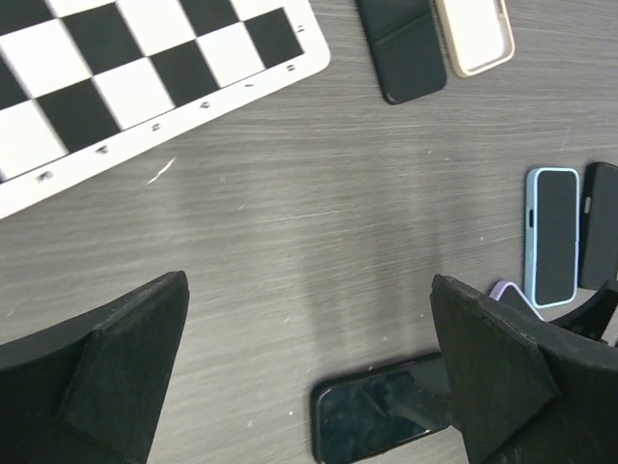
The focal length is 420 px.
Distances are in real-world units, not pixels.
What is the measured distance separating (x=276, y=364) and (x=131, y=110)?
21.5 centimetres

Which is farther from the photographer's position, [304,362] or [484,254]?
[484,254]

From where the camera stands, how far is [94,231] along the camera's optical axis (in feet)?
0.896

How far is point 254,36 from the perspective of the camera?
1.011 ft

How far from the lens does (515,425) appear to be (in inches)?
3.40

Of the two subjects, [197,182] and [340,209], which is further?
[340,209]

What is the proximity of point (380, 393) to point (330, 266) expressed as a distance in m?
0.124

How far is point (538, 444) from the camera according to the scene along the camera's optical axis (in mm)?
78

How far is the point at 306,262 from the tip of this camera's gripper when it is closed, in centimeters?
18.9

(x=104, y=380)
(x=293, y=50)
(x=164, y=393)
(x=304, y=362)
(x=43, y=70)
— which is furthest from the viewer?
(x=304, y=362)

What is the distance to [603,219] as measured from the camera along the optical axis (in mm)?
485

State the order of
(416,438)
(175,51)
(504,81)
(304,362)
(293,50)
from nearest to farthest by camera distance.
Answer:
(175,51) → (293,50) → (304,362) → (416,438) → (504,81)

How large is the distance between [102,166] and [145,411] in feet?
0.667

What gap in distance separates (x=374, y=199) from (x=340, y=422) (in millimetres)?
192

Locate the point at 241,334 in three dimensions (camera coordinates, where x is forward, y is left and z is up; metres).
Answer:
(0.319, 0.051, -0.079)

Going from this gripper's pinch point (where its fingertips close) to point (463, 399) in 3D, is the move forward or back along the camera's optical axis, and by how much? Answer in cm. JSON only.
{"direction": "back", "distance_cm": 3.3}

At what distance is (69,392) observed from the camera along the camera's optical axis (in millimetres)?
78

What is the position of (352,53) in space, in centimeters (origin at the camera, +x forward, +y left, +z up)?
(34.5, -3.7, 14.8)

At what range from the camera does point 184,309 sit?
0.149m

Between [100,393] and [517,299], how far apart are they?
0.433 meters

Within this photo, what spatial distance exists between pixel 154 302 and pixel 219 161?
19.9cm

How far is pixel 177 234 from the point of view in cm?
29.5

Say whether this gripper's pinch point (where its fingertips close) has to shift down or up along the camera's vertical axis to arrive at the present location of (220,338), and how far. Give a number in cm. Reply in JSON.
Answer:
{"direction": "down", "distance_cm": 6.1}

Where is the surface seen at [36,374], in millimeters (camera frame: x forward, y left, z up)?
(69, 45, -24)

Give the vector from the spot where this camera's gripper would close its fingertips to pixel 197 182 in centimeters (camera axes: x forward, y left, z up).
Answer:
(15.0, 7.9, 5.4)

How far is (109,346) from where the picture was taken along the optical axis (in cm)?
9.4
